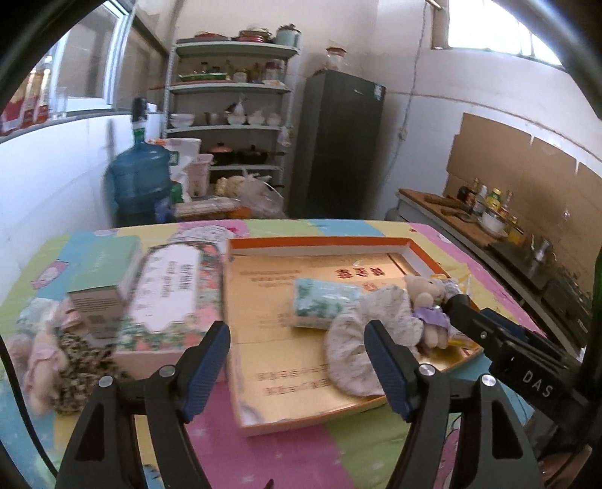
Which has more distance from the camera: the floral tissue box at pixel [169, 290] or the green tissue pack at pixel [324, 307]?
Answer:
The green tissue pack.
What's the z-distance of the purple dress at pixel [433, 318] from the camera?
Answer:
8.2 in.
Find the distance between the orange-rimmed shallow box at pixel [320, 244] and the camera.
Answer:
12.8 in.
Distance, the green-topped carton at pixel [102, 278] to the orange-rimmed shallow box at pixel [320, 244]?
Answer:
10.7 in.
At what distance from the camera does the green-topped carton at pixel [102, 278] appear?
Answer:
5.8 in.
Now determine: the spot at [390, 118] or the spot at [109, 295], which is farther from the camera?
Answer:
The spot at [390, 118].
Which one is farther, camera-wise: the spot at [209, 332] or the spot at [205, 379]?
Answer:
The spot at [209, 332].
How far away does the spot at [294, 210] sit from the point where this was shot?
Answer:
83.5 in.
